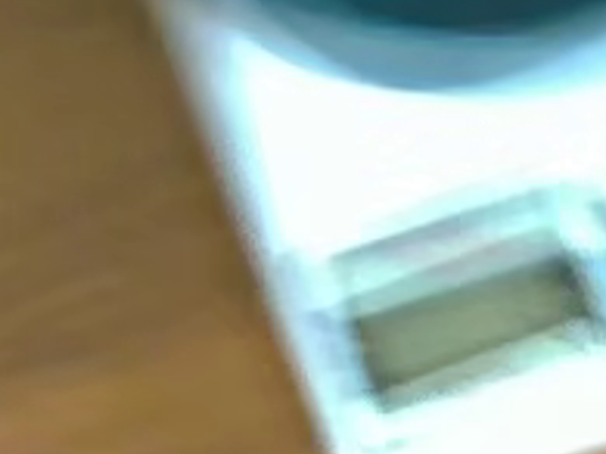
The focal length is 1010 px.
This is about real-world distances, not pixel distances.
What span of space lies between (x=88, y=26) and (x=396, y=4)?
0.099 metres

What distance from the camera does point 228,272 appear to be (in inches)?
11.05

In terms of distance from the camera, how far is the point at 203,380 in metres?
0.271

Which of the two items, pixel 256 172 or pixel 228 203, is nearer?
pixel 256 172

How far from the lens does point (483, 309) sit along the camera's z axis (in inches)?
10.13

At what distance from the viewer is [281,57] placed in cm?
27.3

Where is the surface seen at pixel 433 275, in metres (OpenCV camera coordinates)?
(0.032, 0.012, 0.259)

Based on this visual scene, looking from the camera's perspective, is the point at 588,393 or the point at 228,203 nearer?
the point at 588,393

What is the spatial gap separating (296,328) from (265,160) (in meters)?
0.045

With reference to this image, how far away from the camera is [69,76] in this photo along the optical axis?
301 millimetres

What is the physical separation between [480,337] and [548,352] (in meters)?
0.017

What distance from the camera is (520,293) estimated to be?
0.847 feet

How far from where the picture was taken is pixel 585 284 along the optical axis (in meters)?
0.259

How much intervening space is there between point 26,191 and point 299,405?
101 millimetres

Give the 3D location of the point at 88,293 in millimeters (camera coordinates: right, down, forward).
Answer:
(-61, 19, 279)

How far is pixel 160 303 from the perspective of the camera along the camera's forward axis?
27.8 cm

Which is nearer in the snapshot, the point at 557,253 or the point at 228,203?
the point at 557,253

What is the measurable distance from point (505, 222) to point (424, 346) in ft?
0.122

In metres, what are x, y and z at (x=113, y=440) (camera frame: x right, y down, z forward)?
(-0.051, 0.058, 0.266)

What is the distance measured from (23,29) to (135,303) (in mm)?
95

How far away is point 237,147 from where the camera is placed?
26.8cm
